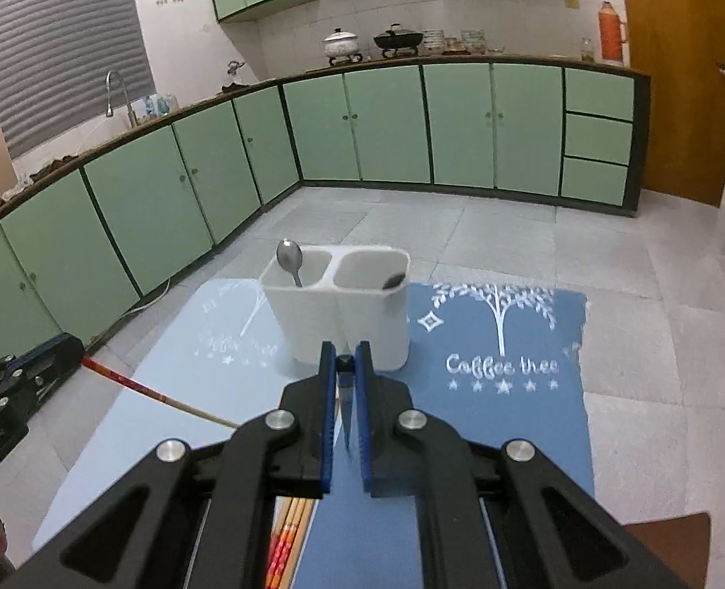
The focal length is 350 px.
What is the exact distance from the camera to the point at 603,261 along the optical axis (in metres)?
1.243

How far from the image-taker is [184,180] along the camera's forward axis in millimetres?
1462

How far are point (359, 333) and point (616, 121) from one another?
5.640ft

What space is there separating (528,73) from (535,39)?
0.582m

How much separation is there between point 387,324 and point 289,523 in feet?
0.705

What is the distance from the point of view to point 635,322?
96.7 centimetres

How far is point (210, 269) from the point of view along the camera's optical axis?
5.396 feet

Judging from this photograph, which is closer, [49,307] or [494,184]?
[49,307]

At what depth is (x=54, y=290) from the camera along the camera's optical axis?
3.319 feet

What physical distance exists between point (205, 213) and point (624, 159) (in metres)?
2.180

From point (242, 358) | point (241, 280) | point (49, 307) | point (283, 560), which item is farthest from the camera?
point (49, 307)

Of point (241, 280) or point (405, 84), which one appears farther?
point (405, 84)

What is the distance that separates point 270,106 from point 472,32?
129.0 cm

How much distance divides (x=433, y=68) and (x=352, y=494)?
1.815 meters

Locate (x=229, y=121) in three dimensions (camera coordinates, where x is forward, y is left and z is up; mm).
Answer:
(1630, 720, 936)

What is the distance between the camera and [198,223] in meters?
1.607

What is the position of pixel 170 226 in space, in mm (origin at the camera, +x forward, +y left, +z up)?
(1466, 922, 314)

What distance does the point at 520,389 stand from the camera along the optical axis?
0.342 metres

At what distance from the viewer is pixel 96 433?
34.2 cm

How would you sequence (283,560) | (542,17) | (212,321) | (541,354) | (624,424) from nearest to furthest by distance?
(283,560) → (541,354) → (212,321) → (624,424) → (542,17)

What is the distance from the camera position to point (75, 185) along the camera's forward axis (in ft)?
3.281

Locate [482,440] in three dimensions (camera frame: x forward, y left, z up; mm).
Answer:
(307, -118, -144)
